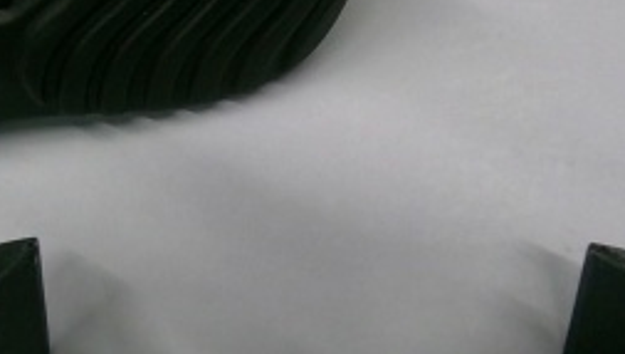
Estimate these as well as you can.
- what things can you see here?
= there's a dark ridged object on a pale surface, plus the two dark gripper tips.
- Given 6 cm, is the point at (176, 177) nearer the camera than that?
= Nope
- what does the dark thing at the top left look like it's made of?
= probably rubber or plastic
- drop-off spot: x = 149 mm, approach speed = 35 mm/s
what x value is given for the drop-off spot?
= the drop-off spot's x value is 149 mm.
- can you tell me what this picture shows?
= it's a close-up of a plain whitish surface with part of a black, ridged object at the top left and a gripper's two dark fingers at the bottom corners.
- How far does the point at (186, 191) lie from the point of view of this shot, in cm? Digits only.
= 11.0
